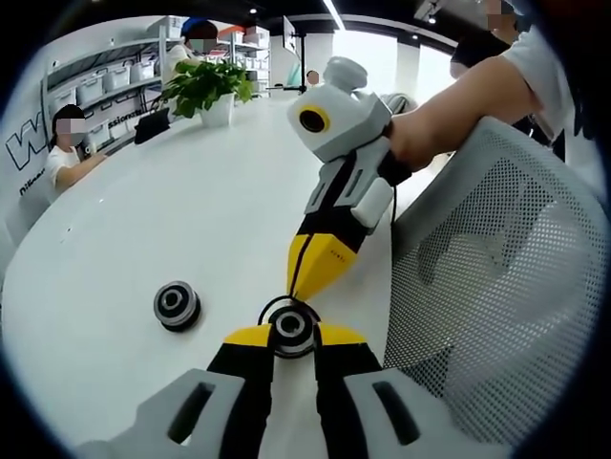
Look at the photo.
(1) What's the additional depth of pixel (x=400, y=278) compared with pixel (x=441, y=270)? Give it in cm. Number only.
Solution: 4.0
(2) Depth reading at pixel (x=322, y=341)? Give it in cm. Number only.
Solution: 8.7
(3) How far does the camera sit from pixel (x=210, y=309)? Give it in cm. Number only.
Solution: 15.1
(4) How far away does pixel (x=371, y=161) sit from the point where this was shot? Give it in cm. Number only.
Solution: 13.6
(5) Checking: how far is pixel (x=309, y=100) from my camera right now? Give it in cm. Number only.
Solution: 13.4
